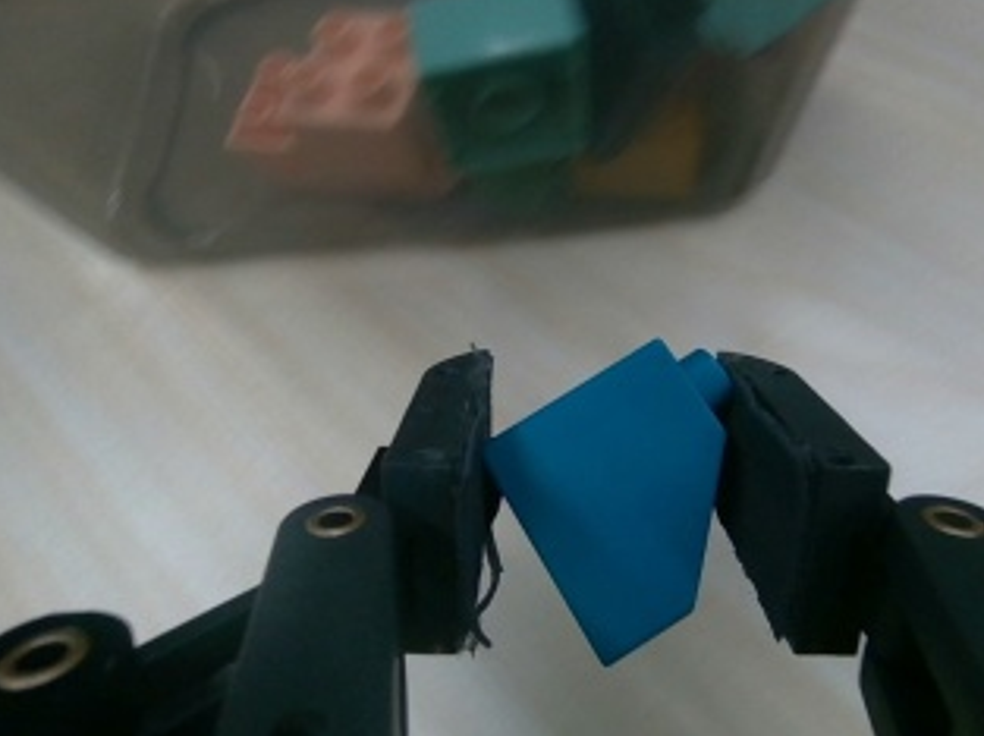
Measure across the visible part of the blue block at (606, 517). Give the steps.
Real span: about 2.8 cm
Opposite edges: (541, 557), (722, 448)
Apparent span = sqrt((722 - 541)^2 + (557 - 448)^2) = 211 px
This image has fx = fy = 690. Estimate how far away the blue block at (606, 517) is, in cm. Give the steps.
Distance = focal length * real span / apparent span = 690 * 2.8 / 211 = 9.2 cm
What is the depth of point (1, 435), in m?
0.18
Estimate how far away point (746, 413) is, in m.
0.09
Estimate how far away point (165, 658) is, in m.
0.06
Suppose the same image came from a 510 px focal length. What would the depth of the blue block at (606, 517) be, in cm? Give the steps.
Distance = focal length * real span / apparent span = 510 * 2.8 / 211 = 6.8 cm
